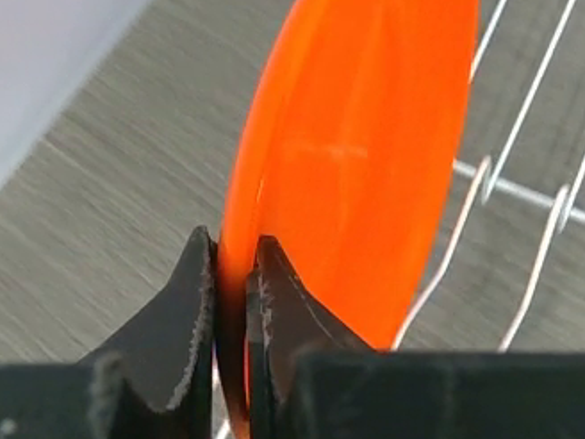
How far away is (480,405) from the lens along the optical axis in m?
0.035

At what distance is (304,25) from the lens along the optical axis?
4.60 inches

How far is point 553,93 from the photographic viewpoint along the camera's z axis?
33.9 centimetres

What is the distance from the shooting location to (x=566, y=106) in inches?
13.27

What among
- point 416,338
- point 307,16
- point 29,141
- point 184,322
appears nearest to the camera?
point 184,322

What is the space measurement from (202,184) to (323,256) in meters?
0.160

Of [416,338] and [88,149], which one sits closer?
[416,338]

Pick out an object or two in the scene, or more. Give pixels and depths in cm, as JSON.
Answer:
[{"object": "orange plate", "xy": [370, 91], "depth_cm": 20.2}]

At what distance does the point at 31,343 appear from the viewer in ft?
1.126

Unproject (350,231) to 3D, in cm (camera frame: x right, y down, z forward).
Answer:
(1.7, 0.3, 21.5)

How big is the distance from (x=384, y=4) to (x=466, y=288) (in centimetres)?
17.2

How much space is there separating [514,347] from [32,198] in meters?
0.246

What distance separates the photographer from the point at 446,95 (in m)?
0.226

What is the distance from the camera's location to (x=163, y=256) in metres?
0.345

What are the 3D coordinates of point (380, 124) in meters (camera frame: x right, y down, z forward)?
(0.026, -0.029, 0.212)

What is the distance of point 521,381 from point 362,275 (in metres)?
0.186

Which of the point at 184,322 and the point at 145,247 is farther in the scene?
the point at 145,247

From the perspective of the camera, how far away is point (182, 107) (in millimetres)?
362
